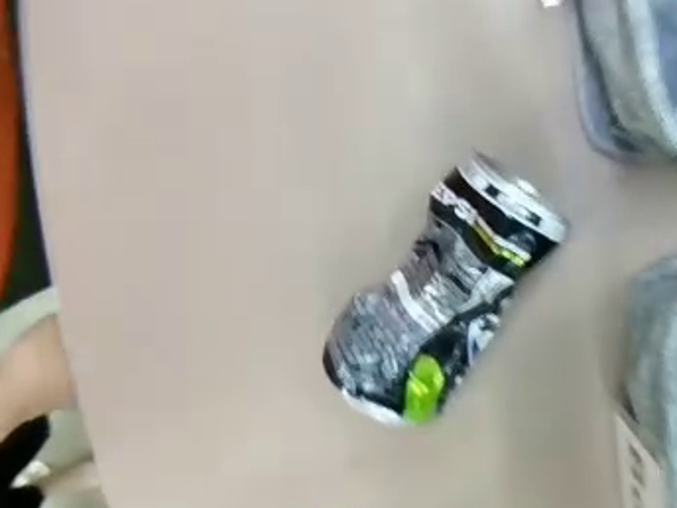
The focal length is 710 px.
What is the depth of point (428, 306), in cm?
31.5
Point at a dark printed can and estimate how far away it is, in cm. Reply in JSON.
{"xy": [406, 339], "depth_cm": 32.3}
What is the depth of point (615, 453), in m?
0.36
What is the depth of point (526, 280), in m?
0.34
